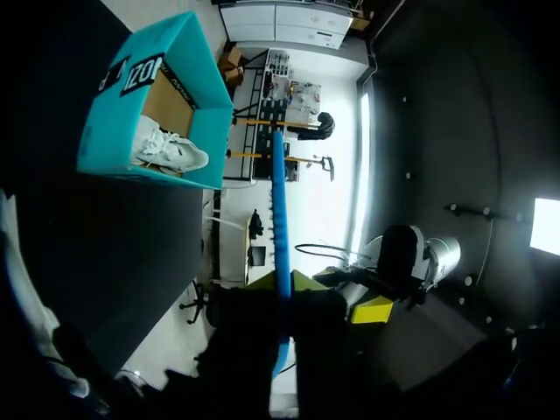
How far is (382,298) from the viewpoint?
15.2cm

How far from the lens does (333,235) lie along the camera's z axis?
3.203 m

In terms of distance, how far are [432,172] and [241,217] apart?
3.263m

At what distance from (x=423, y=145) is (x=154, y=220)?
3.416 metres

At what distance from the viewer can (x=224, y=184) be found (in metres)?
3.027

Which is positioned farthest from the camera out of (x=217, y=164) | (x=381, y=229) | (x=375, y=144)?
(x=381, y=229)

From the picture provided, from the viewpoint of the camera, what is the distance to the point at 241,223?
3.094 m

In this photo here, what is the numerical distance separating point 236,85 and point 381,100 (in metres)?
2.629

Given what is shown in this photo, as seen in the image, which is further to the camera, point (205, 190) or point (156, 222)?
point (205, 190)

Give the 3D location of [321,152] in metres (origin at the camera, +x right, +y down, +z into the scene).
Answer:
(0.645, -0.912, 3.042)

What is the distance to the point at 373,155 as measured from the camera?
2.753m

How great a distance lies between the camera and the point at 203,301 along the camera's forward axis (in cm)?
208.4

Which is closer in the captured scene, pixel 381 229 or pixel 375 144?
pixel 375 144

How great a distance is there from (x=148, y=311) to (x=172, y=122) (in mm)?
534

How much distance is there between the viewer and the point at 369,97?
2.677 meters

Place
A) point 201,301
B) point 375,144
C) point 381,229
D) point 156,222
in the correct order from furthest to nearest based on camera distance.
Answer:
point 381,229 > point 375,144 > point 201,301 > point 156,222

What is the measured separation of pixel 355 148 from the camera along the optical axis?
3.110 metres

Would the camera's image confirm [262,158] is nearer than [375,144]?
Yes

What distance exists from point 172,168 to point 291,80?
337.2 centimetres

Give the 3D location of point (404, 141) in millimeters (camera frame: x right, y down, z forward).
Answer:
(2225, -1187, 2723)

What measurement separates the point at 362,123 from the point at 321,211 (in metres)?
1.728

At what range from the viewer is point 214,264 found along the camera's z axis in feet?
10.313

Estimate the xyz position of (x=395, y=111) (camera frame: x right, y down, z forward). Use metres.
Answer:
(2.188, -1.841, 2.774)
